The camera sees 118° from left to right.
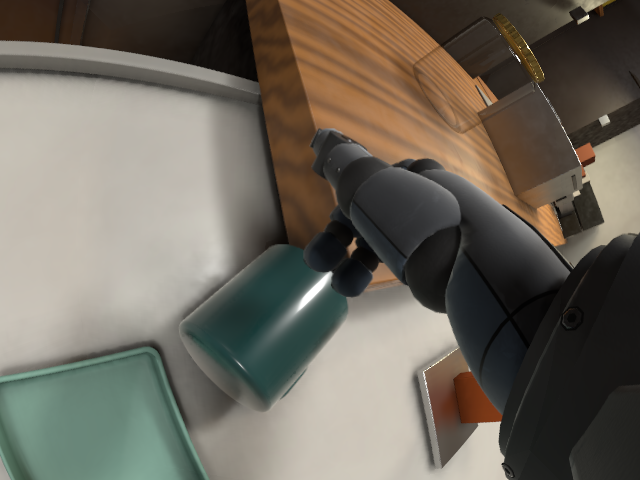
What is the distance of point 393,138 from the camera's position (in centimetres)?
34.9

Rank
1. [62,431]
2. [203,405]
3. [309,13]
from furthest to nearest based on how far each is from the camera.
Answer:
[309,13], [203,405], [62,431]

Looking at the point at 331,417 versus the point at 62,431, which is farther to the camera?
the point at 331,417

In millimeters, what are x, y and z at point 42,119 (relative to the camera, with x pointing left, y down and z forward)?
(251, -109, 185)

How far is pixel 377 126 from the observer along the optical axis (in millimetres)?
334

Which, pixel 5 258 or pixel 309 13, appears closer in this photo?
pixel 5 258

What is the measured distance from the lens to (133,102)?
10.01 inches

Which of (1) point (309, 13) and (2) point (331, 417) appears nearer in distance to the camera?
(2) point (331, 417)

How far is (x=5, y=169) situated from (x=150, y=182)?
0.459 ft

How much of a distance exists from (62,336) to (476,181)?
63.2 centimetres

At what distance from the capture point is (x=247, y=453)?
0.216m

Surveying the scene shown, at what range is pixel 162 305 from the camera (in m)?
0.221

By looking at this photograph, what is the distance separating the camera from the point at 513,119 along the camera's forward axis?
76.5 cm

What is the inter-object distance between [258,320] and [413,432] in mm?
311

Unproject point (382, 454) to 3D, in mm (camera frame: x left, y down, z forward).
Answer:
(-74, 255, 303)

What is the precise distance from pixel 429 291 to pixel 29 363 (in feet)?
0.820

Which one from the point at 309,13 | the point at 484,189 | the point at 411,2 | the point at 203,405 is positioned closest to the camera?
the point at 203,405

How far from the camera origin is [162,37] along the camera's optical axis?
637 mm

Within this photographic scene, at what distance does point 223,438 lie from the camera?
21.0 cm

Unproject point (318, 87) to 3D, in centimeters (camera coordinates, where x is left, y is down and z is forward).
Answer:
(0.2, -15.3, 28.5)

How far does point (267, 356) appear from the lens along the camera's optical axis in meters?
0.174

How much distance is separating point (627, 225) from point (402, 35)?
279.4 cm

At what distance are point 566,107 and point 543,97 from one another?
5.321 feet
